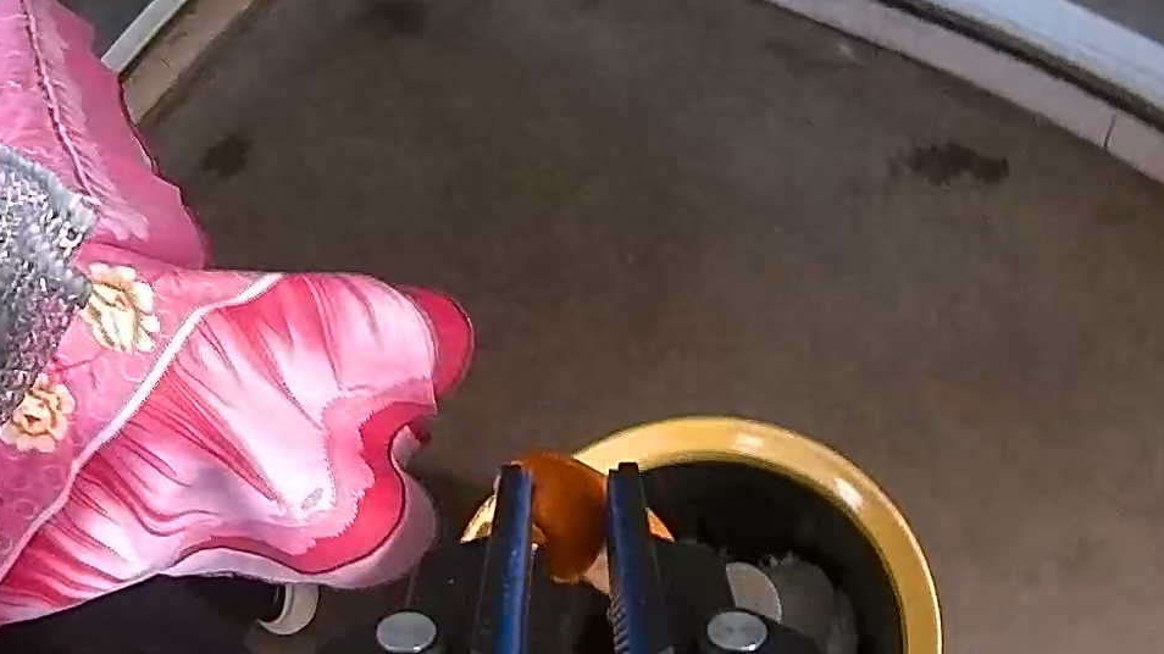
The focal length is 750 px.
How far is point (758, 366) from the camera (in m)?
0.712
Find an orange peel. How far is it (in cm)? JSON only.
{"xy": [571, 528], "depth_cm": 12.3}
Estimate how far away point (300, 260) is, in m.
1.023
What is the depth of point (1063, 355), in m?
0.596
